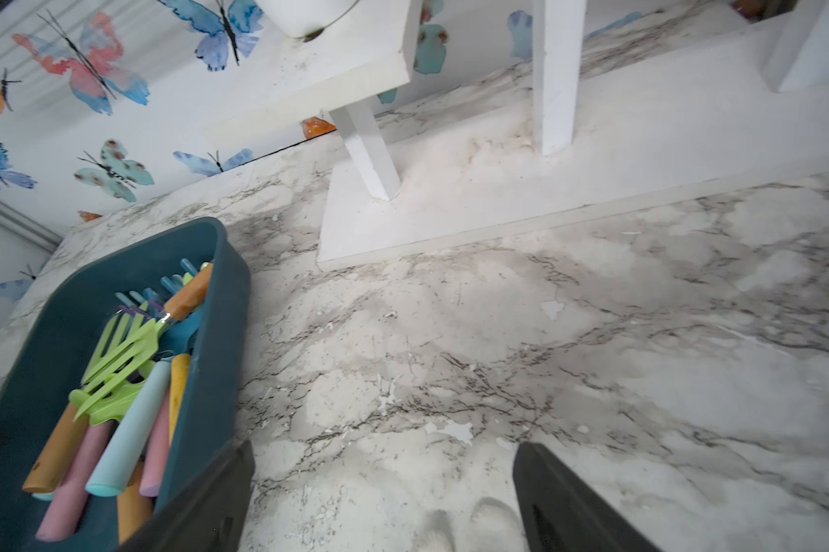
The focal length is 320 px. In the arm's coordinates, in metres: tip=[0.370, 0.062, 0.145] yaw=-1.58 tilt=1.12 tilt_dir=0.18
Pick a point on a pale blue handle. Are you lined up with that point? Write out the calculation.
Pale blue handle: at (107, 484)
Going straight down, the gripper lands at: (454, 500)
Offset right in the picture: about -0.239 m
Offset up in the picture: about 0.009 m
Picture right, in the arm's axes = (cos(yaw), sin(yaw)) = (cos(-1.58), sin(-1.58)) = (-0.009, -1.000)
Picture up, in the arm's axes = (-sin(yaw), cos(yaw)) = (1.000, -0.009)
Move = offset right * picture right + offset up * picture up = -0.239 * (-0.009, -1.000) + 0.009 * (1.000, -0.009) = (0.011, 0.239) m
Target = tip + move = (0.370, 0.062) + (0.011, 0.239) = (0.381, 0.301) m
Length of the move = sqrt(0.011^2 + 0.239^2) = 0.239 m
Lined up (within 0.02 m)? 0.239 >= 0.02, so no
